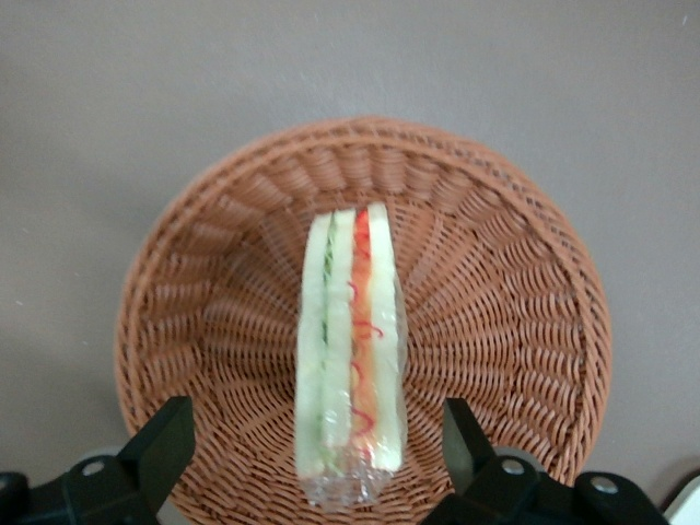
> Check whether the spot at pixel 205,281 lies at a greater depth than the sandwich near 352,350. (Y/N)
Y
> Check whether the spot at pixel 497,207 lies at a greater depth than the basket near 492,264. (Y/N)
N
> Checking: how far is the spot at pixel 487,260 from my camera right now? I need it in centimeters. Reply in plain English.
In this image, the depth of the spot at pixel 487,260 is roughly 28.1cm.
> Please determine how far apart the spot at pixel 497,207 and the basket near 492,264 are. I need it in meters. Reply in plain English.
The basket near 492,264 lies at a distance from the spot at pixel 497,207 of about 0.052m.
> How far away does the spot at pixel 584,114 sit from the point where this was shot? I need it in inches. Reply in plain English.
Looking through the camera, the spot at pixel 584,114 is about 11.0in away.
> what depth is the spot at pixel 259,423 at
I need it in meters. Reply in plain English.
The distance between the lens and the spot at pixel 259,423 is 0.299m.
